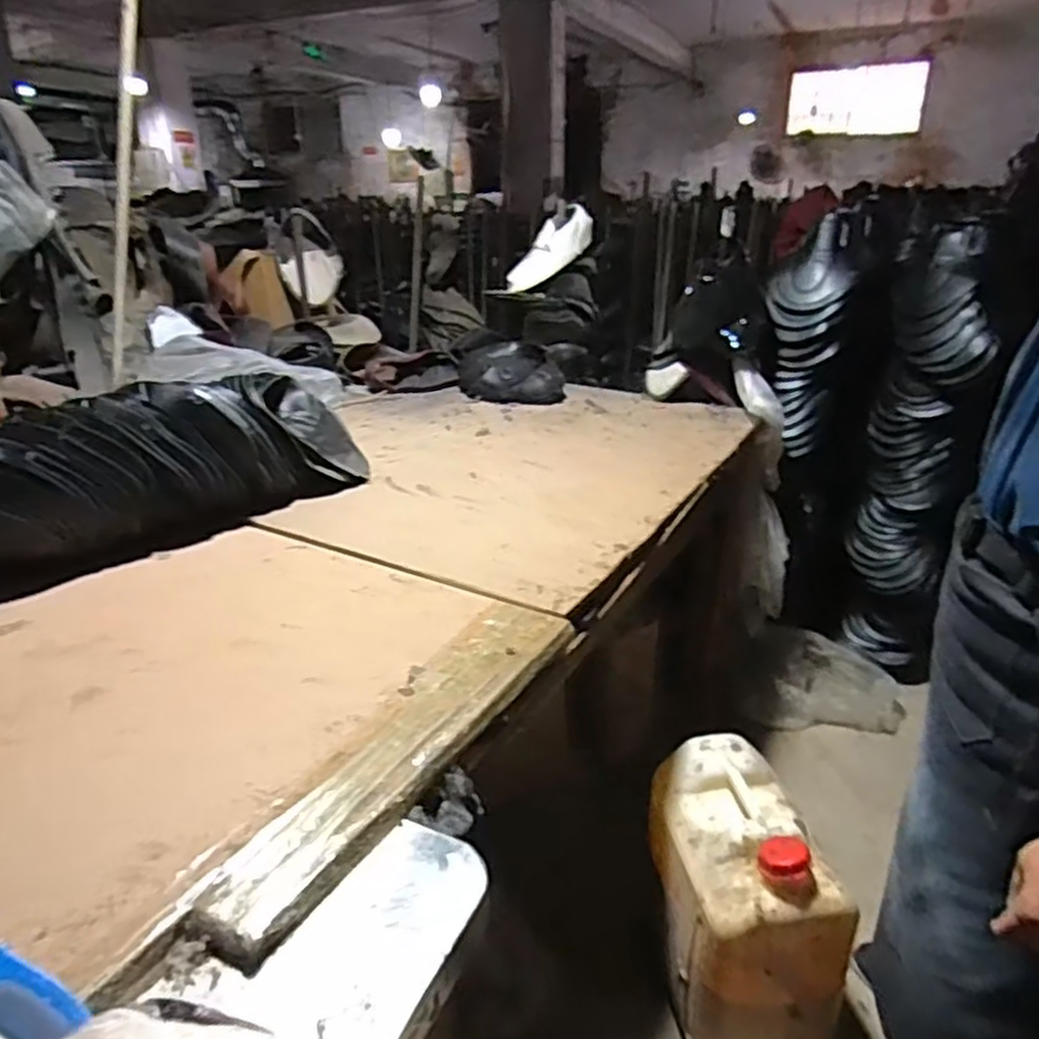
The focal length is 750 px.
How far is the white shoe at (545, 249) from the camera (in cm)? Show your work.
Opposite edges: (506, 285), (592, 217)
Real size parallel to the image plane ≈ 27.2 cm
Size in the image = √((592 - 506)² + (285 - 217)²) = 110 px
Depth = focal length · real size / size in the image = 750 · 27.2 / 110 = 185.5 cm
